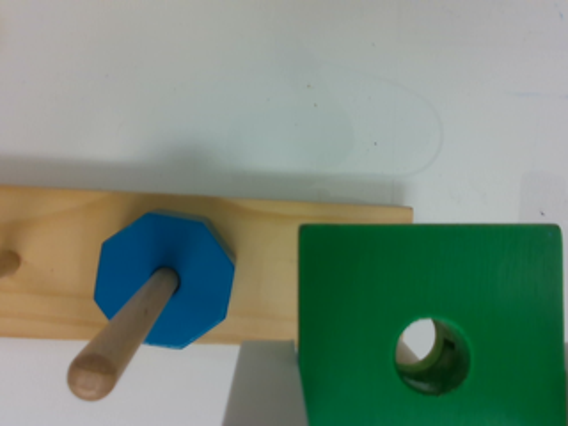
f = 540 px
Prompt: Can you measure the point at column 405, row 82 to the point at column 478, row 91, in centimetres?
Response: Straight line: 4.5 cm.

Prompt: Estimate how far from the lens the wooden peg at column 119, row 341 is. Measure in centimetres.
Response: 17.1 cm, roughly.

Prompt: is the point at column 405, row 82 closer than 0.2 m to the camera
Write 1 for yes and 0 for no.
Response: 0

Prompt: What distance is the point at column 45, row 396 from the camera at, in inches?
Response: Looks like 13.0 in.

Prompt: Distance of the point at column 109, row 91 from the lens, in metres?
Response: Around 0.323 m.

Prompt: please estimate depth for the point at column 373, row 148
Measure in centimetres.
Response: Around 33.1 cm.

